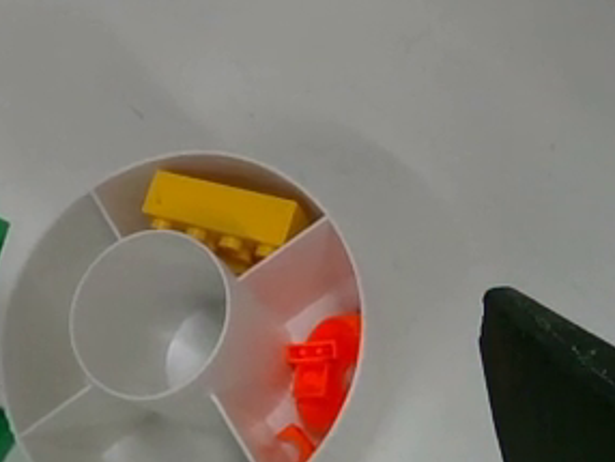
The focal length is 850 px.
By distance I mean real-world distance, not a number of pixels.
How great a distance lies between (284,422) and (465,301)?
0.117 metres

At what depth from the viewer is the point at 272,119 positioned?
455 mm

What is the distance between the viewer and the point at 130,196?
36.0 cm

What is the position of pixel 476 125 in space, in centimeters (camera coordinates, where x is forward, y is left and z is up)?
(42.8, -8.4, 5.3)

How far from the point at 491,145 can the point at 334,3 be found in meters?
0.124

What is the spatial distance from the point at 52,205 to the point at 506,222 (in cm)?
24.3

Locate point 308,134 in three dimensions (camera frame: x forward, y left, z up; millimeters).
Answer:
(447, 0, 51)

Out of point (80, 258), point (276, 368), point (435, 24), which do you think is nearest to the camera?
point (276, 368)

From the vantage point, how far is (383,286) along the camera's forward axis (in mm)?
410

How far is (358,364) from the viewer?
0.305 metres

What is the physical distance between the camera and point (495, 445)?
0.375 metres

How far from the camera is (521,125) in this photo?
1.387 feet

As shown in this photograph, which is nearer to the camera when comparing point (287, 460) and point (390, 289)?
point (287, 460)

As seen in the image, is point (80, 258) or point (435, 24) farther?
point (435, 24)

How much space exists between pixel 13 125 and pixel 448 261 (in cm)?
26.6

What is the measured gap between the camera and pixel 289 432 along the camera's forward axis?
322 mm

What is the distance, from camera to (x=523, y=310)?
0.131 metres

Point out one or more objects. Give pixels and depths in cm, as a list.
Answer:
- yellow brick (218,209): 34.0 cm
